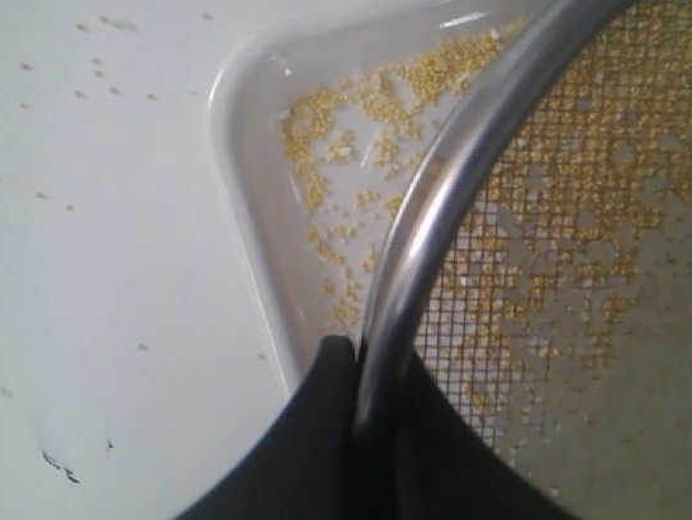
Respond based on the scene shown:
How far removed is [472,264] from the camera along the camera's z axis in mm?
185

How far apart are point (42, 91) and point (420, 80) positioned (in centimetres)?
10.4

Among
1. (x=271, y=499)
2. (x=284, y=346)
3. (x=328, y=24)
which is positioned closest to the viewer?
(x=271, y=499)

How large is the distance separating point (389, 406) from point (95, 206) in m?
0.12

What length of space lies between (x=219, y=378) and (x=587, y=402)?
11.3 centimetres

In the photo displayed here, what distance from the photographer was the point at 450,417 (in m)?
0.09

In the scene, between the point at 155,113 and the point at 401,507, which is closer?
the point at 401,507

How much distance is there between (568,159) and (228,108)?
0.10m

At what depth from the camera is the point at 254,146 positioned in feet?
0.57

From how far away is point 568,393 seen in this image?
19.5 centimetres

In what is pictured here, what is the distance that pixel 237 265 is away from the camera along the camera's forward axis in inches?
7.31

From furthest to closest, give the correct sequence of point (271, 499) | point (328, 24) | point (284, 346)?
point (284, 346) → point (328, 24) → point (271, 499)

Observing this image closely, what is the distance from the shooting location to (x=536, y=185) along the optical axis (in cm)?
18.0

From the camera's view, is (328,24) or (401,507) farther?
(328,24)

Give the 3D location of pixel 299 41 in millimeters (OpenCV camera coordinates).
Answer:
(-13, -60, 167)

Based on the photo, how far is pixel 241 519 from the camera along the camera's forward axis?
6.6 cm

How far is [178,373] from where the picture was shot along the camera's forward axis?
0.19 meters

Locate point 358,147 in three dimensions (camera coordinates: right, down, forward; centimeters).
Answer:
(0.3, -3.2, 17.6)

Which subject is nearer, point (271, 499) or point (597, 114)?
point (271, 499)

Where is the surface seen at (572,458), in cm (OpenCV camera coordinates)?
(7.1, 6.2, 20.0)

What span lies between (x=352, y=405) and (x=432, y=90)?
10.8 centimetres

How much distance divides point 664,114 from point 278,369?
13.5cm

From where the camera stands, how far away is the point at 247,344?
192 mm
